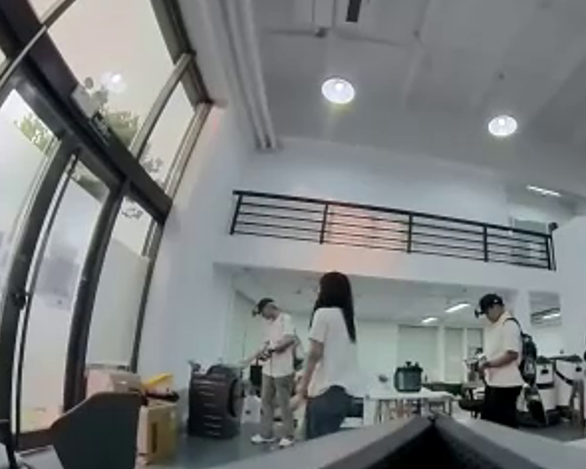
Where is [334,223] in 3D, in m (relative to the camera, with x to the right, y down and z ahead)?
(0.685, -0.191, 5.173)

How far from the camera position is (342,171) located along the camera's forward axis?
5.607 m

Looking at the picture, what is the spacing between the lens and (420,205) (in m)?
5.167

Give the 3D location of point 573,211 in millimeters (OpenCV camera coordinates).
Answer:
(6429, -789, 5031)

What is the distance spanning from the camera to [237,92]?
191.55 inches

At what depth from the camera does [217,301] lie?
206.64 inches

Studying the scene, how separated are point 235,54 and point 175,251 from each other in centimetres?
276.1

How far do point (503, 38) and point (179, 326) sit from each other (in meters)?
6.370

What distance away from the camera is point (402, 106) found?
5.552 meters

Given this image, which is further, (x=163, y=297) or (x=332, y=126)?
(x=332, y=126)

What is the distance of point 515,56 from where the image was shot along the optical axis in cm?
376.2

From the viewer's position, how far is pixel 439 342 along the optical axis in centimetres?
708.0

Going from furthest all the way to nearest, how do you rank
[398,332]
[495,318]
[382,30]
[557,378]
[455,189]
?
[398,332] > [455,189] > [382,30] > [557,378] > [495,318]

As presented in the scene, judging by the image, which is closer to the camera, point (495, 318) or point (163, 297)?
point (495, 318)

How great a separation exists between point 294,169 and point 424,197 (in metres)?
2.439

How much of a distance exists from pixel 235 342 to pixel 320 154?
3.876 metres

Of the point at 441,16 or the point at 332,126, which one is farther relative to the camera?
the point at 332,126

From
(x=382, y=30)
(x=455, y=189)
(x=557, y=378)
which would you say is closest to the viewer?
(x=557, y=378)

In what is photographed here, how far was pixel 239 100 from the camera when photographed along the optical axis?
16.425ft

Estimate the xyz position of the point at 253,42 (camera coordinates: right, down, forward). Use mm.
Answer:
(-686, -2526, 3982)

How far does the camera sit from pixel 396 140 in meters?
5.554

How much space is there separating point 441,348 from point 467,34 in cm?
731.4

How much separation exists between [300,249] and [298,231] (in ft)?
1.330
